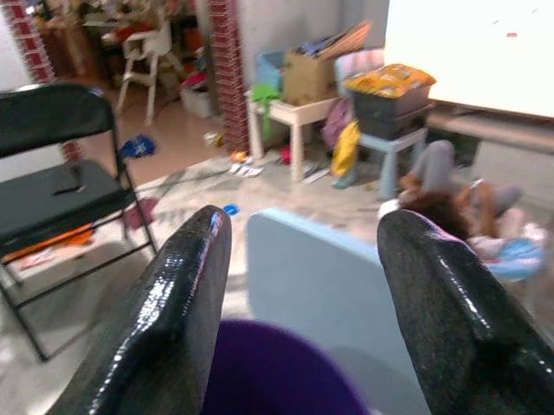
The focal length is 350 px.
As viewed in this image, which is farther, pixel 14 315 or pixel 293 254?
pixel 14 315

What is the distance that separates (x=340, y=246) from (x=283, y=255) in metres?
0.094

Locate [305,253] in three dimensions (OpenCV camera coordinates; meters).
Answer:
(0.037, 0.065, 0.430)

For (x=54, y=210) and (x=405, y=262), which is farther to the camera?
(x=54, y=210)

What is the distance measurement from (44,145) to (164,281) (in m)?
1.030

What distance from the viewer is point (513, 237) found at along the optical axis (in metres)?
0.930

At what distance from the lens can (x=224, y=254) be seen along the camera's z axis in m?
0.089

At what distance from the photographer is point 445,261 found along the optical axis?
2.67 inches

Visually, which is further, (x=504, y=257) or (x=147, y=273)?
(x=504, y=257)

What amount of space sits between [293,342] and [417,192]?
3.318 ft

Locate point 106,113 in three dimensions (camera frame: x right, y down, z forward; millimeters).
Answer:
(-458, -237, 954)

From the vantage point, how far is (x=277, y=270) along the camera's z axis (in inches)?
18.62

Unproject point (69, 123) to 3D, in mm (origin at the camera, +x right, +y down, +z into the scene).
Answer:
(-529, -200, 903)

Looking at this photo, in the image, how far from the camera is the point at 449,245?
71mm

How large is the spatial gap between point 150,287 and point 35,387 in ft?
3.841

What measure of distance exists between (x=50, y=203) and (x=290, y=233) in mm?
860

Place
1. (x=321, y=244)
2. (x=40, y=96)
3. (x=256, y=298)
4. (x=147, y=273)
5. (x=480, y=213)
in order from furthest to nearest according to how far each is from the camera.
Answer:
(x=480, y=213), (x=40, y=96), (x=256, y=298), (x=321, y=244), (x=147, y=273)

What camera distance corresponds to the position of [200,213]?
0.314ft

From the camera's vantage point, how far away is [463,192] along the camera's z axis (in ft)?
3.792

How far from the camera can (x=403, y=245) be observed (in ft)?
0.273

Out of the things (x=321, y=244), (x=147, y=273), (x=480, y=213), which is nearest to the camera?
(x=147, y=273)

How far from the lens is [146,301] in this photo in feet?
0.192
